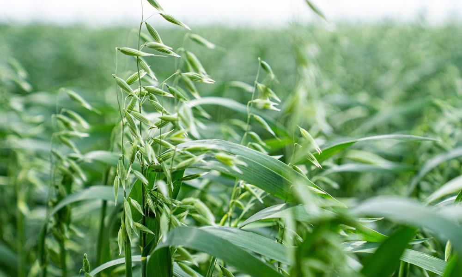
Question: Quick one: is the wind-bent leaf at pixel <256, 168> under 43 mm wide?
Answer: yes

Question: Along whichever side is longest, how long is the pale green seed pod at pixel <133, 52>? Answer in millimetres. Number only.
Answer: 23

